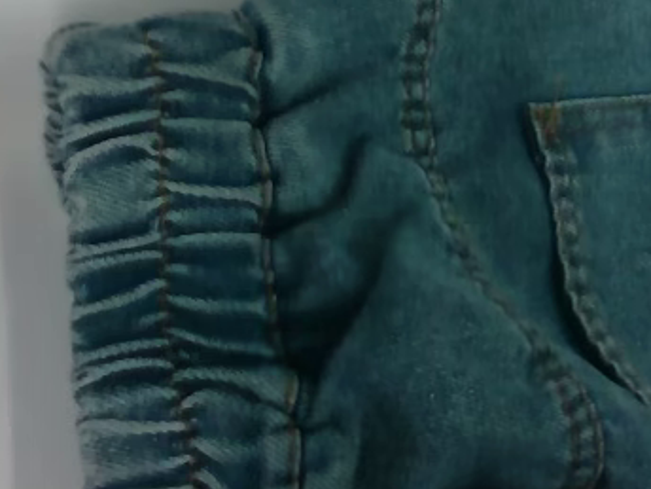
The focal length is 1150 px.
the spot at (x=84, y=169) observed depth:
21 centimetres
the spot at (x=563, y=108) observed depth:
29 centimetres
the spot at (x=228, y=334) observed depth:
22 centimetres
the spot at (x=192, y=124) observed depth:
22 centimetres
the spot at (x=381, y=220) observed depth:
24 centimetres
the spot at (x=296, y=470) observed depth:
21 centimetres
